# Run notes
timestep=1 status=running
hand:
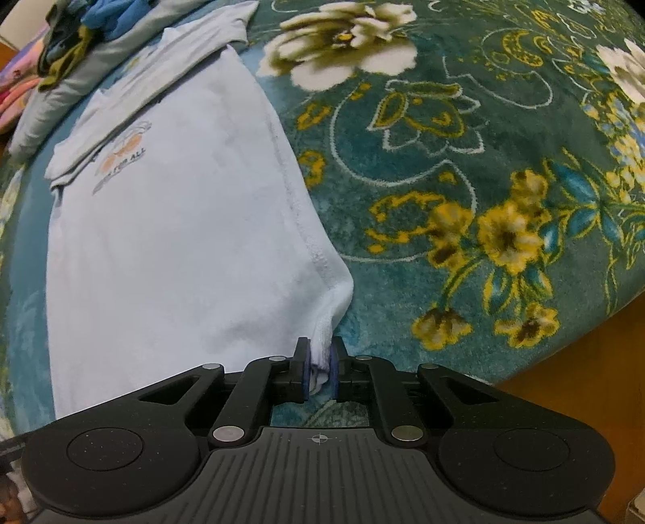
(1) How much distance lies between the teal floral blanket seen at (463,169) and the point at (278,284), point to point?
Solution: 13.0 cm
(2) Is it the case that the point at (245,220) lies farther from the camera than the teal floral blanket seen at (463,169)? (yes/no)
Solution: Yes
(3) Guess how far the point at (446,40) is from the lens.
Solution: 18.1 cm
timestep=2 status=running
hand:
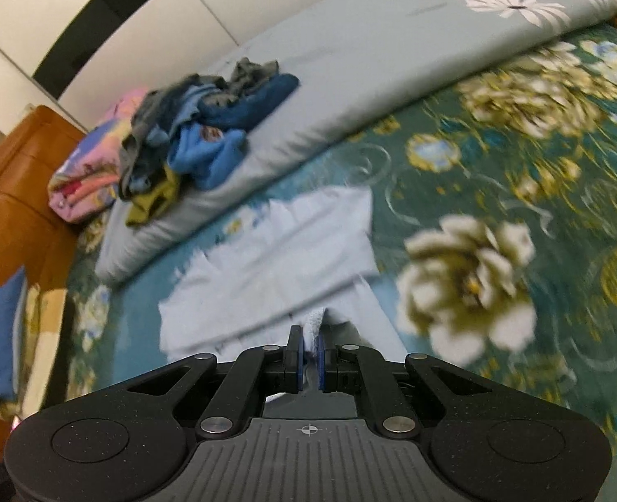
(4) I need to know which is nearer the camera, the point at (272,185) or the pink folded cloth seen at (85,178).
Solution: The point at (272,185)
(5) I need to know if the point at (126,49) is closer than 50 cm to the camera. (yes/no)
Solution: No
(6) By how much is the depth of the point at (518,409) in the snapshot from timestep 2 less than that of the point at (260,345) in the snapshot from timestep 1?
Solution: 11.2 cm
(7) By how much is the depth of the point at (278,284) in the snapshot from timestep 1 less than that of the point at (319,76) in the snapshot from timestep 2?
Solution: 38.7 cm
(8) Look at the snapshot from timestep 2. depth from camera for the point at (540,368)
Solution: 19.7 cm
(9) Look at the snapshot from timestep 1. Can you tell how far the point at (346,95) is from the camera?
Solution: 19.2 cm
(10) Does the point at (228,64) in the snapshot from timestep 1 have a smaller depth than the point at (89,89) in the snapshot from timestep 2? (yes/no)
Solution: Yes
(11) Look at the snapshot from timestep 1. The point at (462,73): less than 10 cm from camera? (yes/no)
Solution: No
